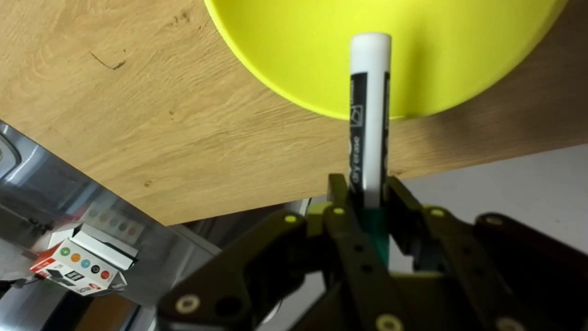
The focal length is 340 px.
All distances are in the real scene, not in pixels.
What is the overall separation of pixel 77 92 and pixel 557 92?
0.482 meters

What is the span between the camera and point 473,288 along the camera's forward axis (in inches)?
3.16

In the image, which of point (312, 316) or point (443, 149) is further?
point (443, 149)

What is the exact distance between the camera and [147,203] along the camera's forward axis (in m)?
0.607

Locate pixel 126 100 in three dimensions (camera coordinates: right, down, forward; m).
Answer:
(-0.195, -0.075, 0.395)

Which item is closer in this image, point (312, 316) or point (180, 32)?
point (312, 316)

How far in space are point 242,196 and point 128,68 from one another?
0.759 feet

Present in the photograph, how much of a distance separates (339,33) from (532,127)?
0.620ft

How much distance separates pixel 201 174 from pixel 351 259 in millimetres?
421

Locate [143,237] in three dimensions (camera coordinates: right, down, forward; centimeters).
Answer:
(-43.1, 20.6, 97.7)

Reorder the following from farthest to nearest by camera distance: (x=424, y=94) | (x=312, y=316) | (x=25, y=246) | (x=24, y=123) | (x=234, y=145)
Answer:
1. (x=25, y=246)
2. (x=24, y=123)
3. (x=234, y=145)
4. (x=424, y=94)
5. (x=312, y=316)

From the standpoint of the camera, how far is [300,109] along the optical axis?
1.107 feet

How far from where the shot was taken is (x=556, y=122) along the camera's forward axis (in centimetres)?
27.5

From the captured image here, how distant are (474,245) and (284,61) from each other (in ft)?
0.513

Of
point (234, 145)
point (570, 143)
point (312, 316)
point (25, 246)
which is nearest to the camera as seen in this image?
point (312, 316)

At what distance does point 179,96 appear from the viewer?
14.48 inches

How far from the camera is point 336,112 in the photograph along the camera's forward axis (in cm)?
21.6

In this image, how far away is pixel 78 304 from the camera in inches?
76.56

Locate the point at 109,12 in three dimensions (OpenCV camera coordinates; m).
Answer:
(-0.163, -0.136, 0.302)

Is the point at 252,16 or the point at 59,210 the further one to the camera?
the point at 59,210

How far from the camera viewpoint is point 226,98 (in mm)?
351

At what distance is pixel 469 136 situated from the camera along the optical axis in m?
0.309

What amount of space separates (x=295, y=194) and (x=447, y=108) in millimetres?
295
